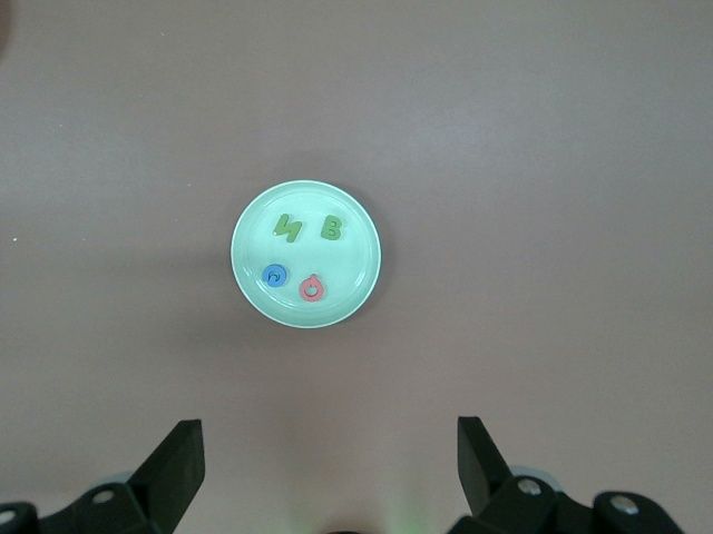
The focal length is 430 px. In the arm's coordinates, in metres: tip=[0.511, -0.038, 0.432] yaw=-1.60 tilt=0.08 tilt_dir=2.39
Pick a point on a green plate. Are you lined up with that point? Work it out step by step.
Green plate: at (351, 268)
Going straight down, the gripper lands at: (364, 257)
Error right in the image ≈ -0.019 m
Error up in the image ≈ -0.016 m
Image right, in the arm's axes = (cos(yaw), sin(yaw)) = (cos(-1.60), sin(-1.60)) = (-0.029, -1.000)
Image up, in the arm's axes = (-sin(yaw), cos(yaw)) = (1.000, -0.029)
Move = error right × image right + error up × image up = -0.019 × (-0.029, -1.000) + (-0.016) × (1.000, -0.029) = (-0.015, 0.019) m
Goal = tip + move = (0.511, -0.038) + (-0.015, 0.019) = (0.496, -0.019) m
Length of the move = √((-0.015)² + 0.019²) = 0.024 m
Lined up (within 0.02 m)? 0.024 ≥ 0.02, so no
